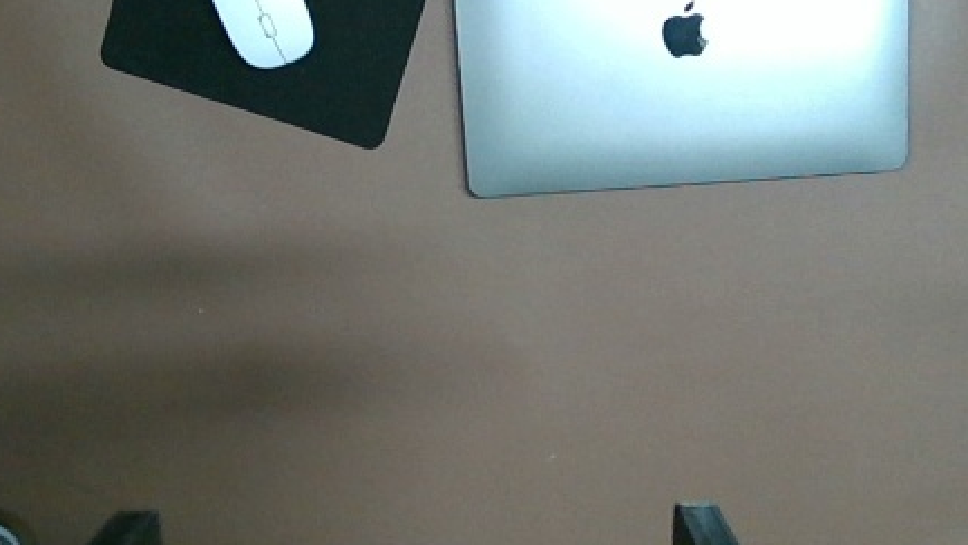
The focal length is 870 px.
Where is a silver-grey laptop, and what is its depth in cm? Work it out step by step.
Position in the image: (685, 23)
Edges: (458, 40), (906, 10)
Span in pixels = sqrt((906 - 458)^2 + (40 - 10)^2) = 449 px
True span: about 30.2 cm
Depth = focal length * true span / span in pixels = 870 * 30.2 / 449 = 58.5 cm
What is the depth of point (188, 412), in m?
0.65
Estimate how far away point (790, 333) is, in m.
0.62
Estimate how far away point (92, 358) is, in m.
0.64
